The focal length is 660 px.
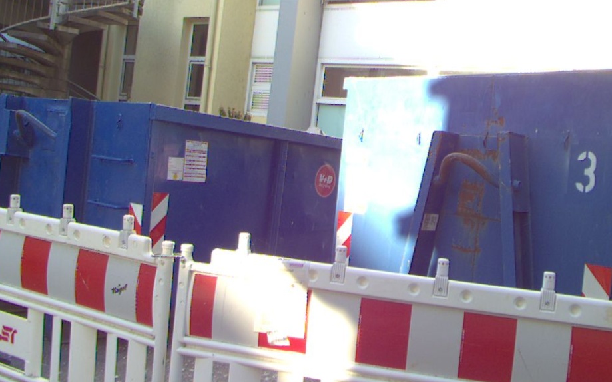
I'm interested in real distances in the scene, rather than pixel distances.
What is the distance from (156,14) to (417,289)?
10.9 meters

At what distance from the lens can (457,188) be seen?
151 inches

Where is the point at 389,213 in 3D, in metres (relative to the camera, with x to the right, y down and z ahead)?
(0.54, 0.14, 4.19)

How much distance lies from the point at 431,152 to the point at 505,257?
722 millimetres

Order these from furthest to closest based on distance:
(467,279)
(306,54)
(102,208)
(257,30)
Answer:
(257,30), (306,54), (102,208), (467,279)

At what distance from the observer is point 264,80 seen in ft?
43.0

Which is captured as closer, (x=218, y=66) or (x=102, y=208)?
(x=102, y=208)

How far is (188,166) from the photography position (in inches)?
191

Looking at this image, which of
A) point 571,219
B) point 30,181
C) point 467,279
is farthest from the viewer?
point 30,181

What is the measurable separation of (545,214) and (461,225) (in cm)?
54

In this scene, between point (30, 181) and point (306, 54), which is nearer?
point (30, 181)

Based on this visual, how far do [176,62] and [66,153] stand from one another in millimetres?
8511

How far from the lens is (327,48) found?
40.1ft

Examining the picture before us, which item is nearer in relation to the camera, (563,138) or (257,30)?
(563,138)

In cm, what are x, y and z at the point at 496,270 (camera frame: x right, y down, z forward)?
(107, 43, 361)

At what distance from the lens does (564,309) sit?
3.30m

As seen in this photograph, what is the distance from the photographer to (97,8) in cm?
1078

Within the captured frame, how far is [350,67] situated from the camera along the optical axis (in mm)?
11967

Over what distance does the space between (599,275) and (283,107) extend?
29.4 ft

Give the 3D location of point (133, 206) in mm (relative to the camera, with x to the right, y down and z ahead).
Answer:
(-1155, 103, 4565)

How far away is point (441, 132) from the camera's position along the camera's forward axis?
395 cm

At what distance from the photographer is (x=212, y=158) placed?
5004 millimetres

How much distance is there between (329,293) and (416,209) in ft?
8.27
